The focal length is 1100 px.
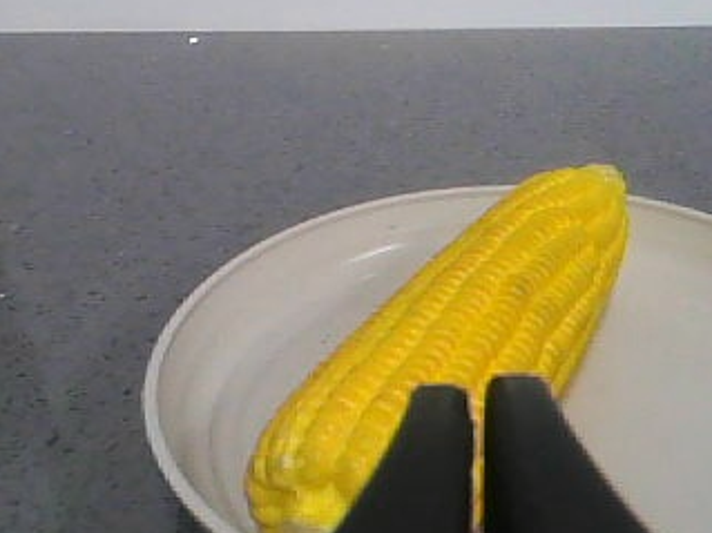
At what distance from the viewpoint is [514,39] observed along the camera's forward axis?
0.605 metres

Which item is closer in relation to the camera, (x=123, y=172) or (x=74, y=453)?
(x=74, y=453)

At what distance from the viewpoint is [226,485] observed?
0.912 feet

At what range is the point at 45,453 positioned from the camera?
311 mm

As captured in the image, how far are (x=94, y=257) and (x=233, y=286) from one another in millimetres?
86

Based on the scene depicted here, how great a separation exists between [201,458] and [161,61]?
1.170ft

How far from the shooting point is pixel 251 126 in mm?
507

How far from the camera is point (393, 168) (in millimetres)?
456

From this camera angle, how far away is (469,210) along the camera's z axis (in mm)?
371

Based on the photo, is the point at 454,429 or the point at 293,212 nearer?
the point at 454,429

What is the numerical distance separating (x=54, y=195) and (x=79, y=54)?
0.599 feet

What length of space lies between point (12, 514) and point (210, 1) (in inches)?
15.48

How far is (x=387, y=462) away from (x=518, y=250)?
0.197 metres

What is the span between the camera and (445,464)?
0.097m

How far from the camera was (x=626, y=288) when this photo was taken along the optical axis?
0.343m

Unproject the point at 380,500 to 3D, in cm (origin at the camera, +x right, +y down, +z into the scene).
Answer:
(0.2, 1.9, 9.1)

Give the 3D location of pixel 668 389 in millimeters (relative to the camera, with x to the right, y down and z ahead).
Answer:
(88, 35, 306)

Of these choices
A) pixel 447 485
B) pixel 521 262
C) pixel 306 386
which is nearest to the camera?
pixel 447 485

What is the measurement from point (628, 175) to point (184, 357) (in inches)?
8.30

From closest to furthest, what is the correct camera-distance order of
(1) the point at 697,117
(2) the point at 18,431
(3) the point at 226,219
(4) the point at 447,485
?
(4) the point at 447,485 < (2) the point at 18,431 < (3) the point at 226,219 < (1) the point at 697,117

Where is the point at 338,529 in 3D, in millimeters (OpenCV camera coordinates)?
(-1, 20, 88)

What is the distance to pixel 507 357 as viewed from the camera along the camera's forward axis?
0.849 ft

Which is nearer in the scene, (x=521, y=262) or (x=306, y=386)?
(x=306, y=386)
